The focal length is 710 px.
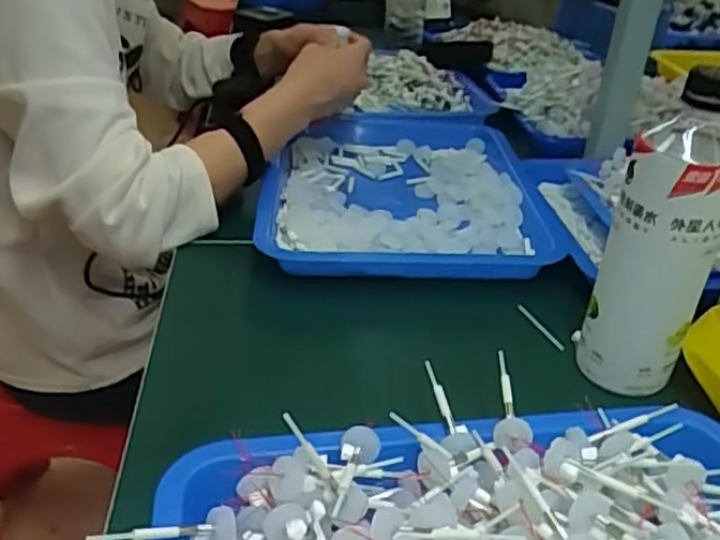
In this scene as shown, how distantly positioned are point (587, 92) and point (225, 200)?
0.47 metres

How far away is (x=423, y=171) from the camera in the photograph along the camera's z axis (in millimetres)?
790

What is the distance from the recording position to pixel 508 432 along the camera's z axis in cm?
38.4

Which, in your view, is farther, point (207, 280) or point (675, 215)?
point (207, 280)

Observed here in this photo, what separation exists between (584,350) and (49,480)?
1.15m

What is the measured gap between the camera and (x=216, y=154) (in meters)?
0.68

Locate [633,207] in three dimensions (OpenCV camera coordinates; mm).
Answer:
(168, -38, 432)

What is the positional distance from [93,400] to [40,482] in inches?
24.19

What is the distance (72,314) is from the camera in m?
0.78

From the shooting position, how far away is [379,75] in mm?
1018

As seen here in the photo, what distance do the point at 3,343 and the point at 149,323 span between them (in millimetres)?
154

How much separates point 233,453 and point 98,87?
0.34m

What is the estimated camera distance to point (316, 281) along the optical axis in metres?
0.59

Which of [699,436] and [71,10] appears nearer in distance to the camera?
[699,436]

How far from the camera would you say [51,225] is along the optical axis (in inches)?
29.09

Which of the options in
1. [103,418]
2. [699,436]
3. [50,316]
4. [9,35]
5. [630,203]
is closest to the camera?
[699,436]

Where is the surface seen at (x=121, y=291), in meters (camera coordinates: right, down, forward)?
(-0.270, 0.026, 0.828)

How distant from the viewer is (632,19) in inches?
29.42

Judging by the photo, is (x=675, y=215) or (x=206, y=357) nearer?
(x=675, y=215)

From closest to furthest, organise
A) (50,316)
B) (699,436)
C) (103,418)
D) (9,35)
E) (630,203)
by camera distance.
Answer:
(699,436)
(630,203)
(9,35)
(50,316)
(103,418)

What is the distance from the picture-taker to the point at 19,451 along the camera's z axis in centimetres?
93.3

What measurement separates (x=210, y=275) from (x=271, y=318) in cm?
6.7

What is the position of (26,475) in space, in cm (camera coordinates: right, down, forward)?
(-61.8, 38.2, 134.2)
